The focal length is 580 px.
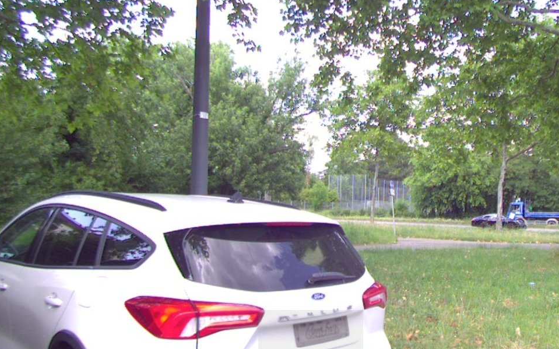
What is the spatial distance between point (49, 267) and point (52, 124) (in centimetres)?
1791

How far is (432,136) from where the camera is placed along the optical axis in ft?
115

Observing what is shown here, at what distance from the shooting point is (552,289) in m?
8.49

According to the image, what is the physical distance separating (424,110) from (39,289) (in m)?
35.1

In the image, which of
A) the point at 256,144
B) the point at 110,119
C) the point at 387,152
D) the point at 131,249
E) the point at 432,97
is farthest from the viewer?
the point at 387,152

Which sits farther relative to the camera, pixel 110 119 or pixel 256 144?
pixel 256 144

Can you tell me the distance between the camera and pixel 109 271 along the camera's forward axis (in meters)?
3.24

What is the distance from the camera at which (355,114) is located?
45443 mm

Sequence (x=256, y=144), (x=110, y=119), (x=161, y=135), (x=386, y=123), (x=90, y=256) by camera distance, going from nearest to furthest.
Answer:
(x=90, y=256), (x=110, y=119), (x=256, y=144), (x=161, y=135), (x=386, y=123)

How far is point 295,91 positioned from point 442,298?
2062 centimetres

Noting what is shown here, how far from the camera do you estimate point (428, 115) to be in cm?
3622

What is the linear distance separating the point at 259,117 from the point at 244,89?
2.04 meters

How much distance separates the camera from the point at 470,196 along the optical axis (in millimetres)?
62018

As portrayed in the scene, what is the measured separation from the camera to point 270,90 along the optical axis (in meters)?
27.6

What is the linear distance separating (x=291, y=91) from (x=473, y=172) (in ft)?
142

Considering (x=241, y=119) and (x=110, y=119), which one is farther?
(x=241, y=119)

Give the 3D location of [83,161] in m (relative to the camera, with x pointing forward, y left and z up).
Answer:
(23.23, 7.43, 0.45)

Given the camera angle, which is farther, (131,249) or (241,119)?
(241,119)

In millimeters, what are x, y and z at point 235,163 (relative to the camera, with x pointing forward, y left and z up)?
(24830, 1818, 434)

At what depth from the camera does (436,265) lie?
1141 cm

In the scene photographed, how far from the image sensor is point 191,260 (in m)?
2.97

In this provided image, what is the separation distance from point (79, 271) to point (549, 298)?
666 centimetres

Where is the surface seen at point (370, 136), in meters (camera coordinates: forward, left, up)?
(39.93, -6.35, 2.57)
